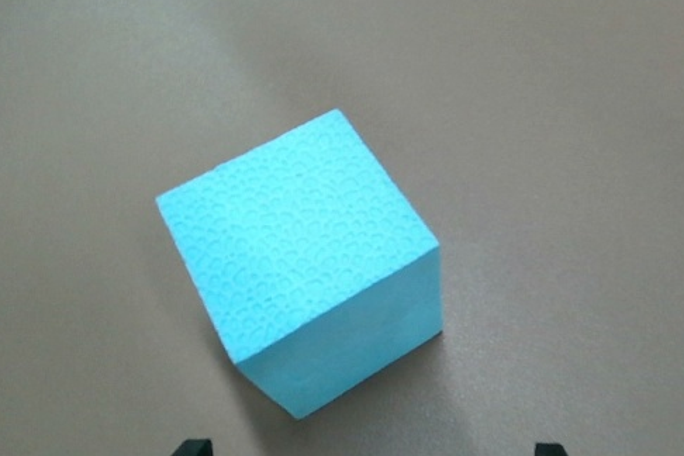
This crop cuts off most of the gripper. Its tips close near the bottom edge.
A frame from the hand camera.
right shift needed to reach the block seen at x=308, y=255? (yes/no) No.
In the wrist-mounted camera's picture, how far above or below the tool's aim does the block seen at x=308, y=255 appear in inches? 2.4 in up in the tool frame.
